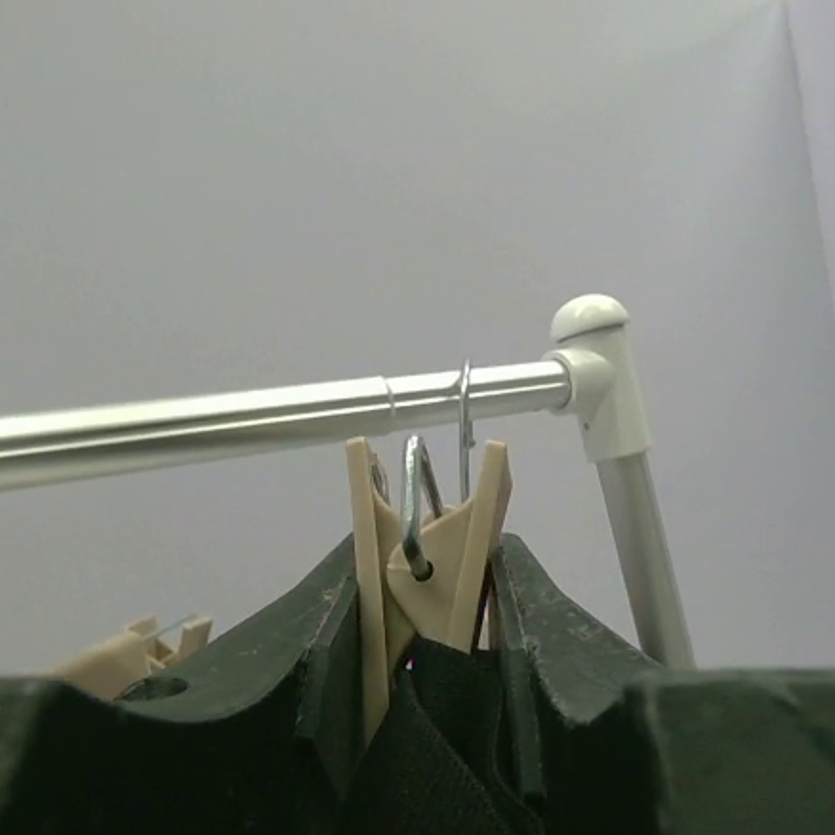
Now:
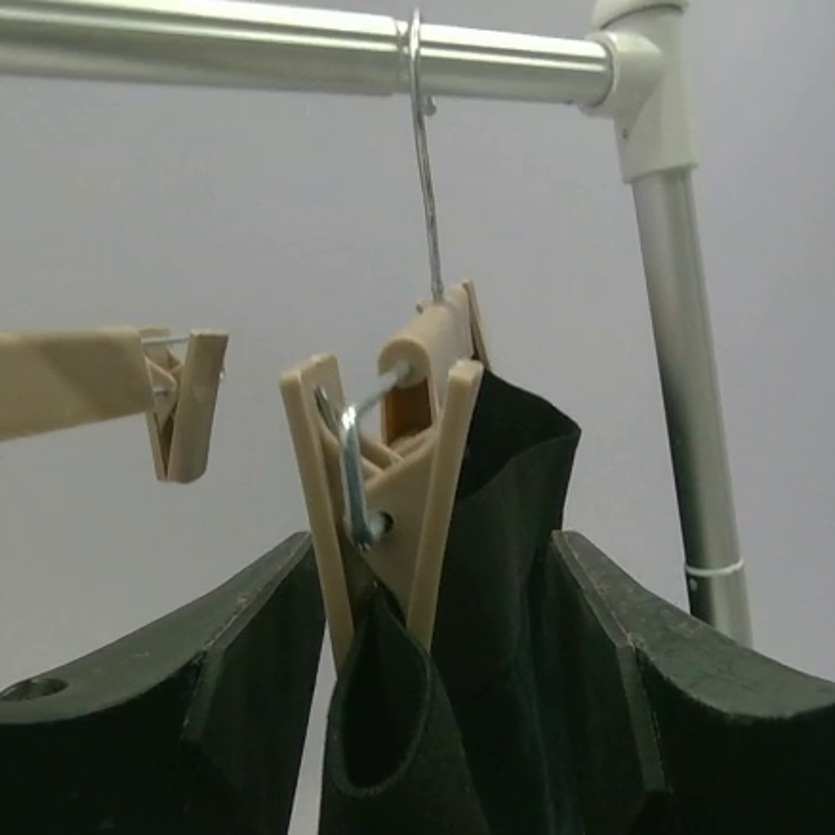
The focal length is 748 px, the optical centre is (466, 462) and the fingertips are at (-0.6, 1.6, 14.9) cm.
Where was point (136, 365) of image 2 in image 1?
[131, 666]
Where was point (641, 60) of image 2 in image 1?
[593, 370]
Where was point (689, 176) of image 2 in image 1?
[644, 458]
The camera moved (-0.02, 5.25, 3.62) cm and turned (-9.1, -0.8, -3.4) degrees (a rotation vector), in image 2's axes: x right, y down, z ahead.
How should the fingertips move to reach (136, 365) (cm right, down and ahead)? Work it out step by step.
Same point in image 1: (131, 666)
Lens distortion: small
With the camera's turn undone = (131, 666) rotated by (9.1, 0.8, 3.4) degrees = (145, 523)
Shift in y = 523 - 365 = 158 px
Pixels from centre = 523 - 462 = 61 px
Depth = (focal length * move down - pixels from centre * move ahead) / shift = (748 * 5.25 - 61 * 3.62) / 158 = (3927 - 220.82) / 158 = 3706.18 / 158 = 23.5 cm
Right of the camera = (x - centre x) * depth / focal length = (136 - 466) * 23.5 / 748 = -10.4 cm
Down from the camera = (y - centre y) * depth / focal length = (365 - 462) * 23.5 / 748 = -3.0 cm
From the fingertips = (right, down, depth) - fingertips = (-10.4, -3.0, 23.5) - (-0.6, 1.6, 14.9) = (-9.8, -4.6, 8.6) cm
Would closing now pinch that exact spot? no
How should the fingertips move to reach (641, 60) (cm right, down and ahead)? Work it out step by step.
Same point in image 1: (593, 370)
Lens distortion: small
With the camera's turn undone = (593, 370) rotated by (9.1, 0.8, 3.4) degrees = (617, 254)
Shift in y = 254 - 60 = 194 px
Pixels from centre = 254 - 462 = -208 px
Depth = (focal length * move down - pixels from centre * move ahead) / shift = (748 * 5.25 - (-208) * 3.62) / 194 = (3927 - (-752.96)) / 194 = 4679.96 / 194 = 24.1 cm
Right of the camera ~ 5.7 cm
Down from the camera ~ -13.1 cm
From the fingertips = (right, down, depth) - fingertips = (5.7, -13.1, 24.1) - (-0.6, 1.6, 14.9) = (6.3, -14.7, 9.2) cm
Would closing now pinch that exact spot? no
